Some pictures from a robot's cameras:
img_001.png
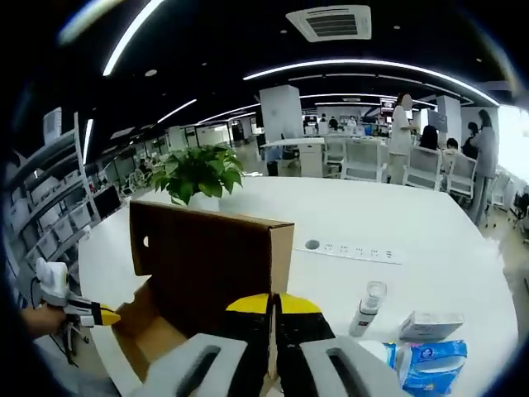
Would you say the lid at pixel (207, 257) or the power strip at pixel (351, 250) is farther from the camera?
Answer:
The power strip.
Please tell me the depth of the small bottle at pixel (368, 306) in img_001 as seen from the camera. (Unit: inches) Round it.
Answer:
About 7 in.
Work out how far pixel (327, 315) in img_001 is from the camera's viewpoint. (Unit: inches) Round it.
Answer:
About 11 in.
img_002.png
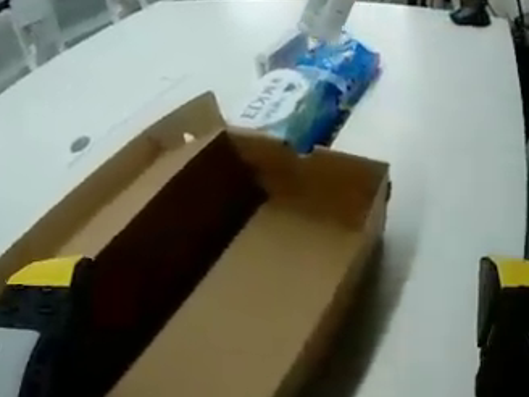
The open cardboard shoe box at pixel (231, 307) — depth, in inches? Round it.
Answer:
About 11 in.
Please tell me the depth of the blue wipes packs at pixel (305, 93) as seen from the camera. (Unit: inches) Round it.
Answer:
About 14 in.
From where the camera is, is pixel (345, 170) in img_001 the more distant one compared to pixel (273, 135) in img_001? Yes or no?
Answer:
No.
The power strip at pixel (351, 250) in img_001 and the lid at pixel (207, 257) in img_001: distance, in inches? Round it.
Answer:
About 14 in.
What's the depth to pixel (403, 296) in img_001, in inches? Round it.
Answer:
About 10 in.
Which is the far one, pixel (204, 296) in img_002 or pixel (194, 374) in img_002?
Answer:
Pixel (204, 296) in img_002.
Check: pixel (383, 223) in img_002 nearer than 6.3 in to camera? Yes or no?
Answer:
No.
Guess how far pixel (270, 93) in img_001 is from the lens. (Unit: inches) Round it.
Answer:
About 179 in.
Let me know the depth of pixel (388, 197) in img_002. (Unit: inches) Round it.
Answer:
About 10 in.
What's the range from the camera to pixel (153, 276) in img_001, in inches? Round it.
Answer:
About 11 in.
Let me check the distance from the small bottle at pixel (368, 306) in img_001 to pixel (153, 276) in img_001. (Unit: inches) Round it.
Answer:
About 15 in.
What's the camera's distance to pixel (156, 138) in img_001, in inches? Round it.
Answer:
About 190 in.
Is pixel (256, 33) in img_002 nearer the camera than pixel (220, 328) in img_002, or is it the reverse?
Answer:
Pixel (220, 328) in img_002.
